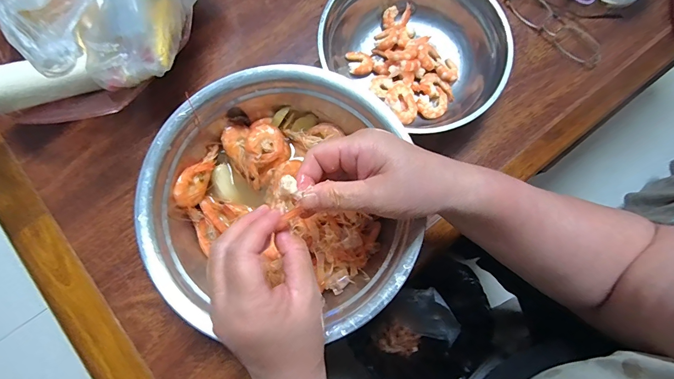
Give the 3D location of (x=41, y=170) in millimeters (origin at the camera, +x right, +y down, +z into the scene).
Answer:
(-330, -21, 396)

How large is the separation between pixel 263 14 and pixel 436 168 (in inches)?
12.74

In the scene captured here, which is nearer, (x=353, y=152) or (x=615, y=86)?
(x=353, y=152)

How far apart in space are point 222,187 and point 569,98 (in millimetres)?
414

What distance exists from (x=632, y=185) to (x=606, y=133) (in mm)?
185

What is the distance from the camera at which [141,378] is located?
1.162 ft

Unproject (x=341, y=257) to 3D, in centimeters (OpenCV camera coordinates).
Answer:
(0.5, 6.5, 33.9)

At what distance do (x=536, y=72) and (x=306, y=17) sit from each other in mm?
288

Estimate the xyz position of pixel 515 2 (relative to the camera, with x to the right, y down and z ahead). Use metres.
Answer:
(0.221, -0.231, 0.439)

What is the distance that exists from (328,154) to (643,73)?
434 millimetres

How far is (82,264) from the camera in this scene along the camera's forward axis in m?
0.373

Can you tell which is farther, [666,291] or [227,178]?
[227,178]

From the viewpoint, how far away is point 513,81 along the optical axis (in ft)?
1.385

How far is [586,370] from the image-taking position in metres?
0.265

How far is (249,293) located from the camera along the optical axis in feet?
0.691

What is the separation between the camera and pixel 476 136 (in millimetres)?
408

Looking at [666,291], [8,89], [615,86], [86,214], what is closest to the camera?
[666,291]

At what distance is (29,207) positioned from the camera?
387mm

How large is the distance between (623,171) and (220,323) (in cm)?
131.5

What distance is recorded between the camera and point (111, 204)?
38.8 centimetres

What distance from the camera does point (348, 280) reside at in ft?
1.104

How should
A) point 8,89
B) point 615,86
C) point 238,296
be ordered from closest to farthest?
point 238,296, point 8,89, point 615,86

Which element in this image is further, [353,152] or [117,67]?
[117,67]
